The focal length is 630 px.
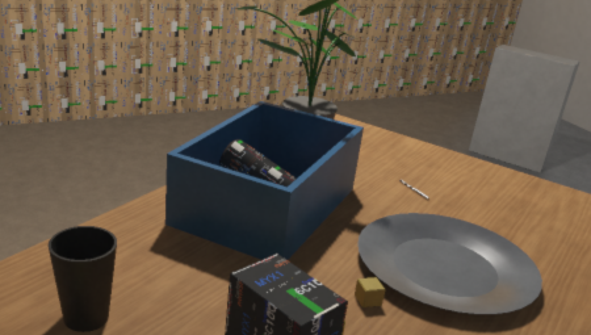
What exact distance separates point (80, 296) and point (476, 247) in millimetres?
605

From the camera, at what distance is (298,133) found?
3.764ft

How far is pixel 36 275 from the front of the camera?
81.1 cm

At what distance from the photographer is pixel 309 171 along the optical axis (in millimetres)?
916

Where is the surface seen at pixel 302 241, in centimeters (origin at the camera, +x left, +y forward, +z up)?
(-1.0, 95.9, -11.1)

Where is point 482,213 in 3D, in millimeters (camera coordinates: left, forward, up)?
(-324, 1126, -81)

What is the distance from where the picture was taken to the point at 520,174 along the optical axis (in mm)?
1304

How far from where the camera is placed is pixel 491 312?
0.833 metres

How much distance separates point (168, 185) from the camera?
3.067ft

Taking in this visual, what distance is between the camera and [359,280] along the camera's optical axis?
2.770 ft

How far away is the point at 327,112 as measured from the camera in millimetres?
1222

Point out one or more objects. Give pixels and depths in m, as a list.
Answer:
- cup [83,277]: 0.683 m

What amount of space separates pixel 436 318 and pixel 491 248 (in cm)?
21.2
